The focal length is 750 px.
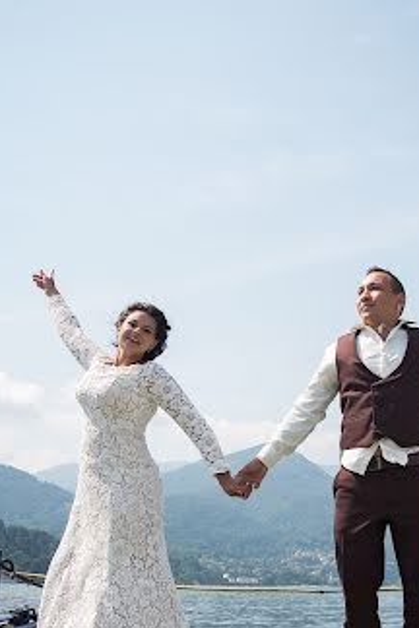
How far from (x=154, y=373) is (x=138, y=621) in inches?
50.3

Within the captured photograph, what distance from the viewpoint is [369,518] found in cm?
364

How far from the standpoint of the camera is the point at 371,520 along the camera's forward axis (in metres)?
3.63

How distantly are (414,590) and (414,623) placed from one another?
164mm

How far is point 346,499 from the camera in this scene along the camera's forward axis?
3713 mm

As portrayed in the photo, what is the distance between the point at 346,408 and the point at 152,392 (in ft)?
3.40

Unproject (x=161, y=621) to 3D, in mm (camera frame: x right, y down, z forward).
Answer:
(-244, 1574, 3724)

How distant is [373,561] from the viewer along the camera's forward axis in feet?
12.0

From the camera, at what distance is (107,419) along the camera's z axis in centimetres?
399

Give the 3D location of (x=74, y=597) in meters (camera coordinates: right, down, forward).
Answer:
(-0.69, 1.46, 3.79)

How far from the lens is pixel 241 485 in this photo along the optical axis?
407 cm

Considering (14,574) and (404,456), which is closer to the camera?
(404,456)

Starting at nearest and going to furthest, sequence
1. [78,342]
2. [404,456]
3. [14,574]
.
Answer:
1. [404,456]
2. [78,342]
3. [14,574]

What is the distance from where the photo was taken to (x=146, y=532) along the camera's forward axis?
12.6ft

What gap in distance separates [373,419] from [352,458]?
0.22 meters

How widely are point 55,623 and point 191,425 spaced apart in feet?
4.00

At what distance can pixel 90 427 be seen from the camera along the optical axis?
13.2ft

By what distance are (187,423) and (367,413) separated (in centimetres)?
98

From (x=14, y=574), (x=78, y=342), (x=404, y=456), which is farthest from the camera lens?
(x=14, y=574)

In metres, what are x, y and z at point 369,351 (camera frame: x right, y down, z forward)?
(0.85, 0.20, 3.88)

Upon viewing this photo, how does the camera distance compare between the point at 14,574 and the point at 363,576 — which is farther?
the point at 14,574

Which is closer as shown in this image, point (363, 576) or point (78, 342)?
point (363, 576)

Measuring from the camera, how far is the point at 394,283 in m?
4.08
